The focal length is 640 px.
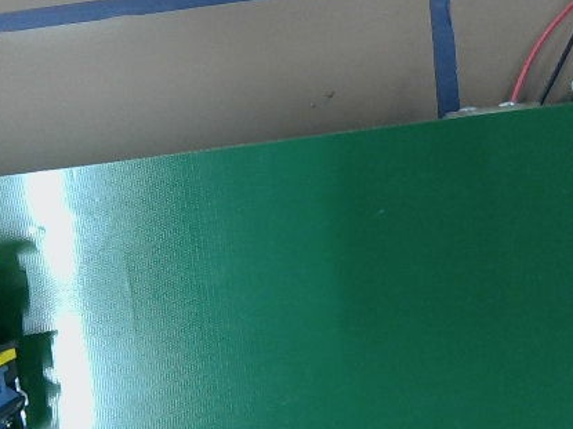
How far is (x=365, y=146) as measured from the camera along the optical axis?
244 mm

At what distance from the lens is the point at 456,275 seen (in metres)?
0.240

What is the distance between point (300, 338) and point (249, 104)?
131mm

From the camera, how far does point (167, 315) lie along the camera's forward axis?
0.815ft

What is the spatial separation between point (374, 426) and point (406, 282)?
5.6 centimetres

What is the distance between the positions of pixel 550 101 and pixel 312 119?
0.111 metres

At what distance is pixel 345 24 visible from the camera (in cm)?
32.0

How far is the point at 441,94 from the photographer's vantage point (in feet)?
1.031

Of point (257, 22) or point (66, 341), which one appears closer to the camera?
point (66, 341)

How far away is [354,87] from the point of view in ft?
1.044

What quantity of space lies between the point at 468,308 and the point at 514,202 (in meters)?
0.042

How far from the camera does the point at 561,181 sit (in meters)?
0.238

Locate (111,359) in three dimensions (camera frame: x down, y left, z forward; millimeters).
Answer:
(58, 70, 250)

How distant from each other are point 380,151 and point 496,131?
0.138ft

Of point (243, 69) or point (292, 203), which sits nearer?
point (292, 203)

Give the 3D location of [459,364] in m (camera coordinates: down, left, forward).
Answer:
(0.056, -0.064, 0.238)

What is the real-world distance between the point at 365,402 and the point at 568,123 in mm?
126

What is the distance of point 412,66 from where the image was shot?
0.316 meters

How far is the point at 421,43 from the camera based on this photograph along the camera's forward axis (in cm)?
31.6

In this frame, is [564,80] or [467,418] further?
[564,80]

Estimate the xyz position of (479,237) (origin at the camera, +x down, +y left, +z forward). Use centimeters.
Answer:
(0.9, -7.1, 24.0)
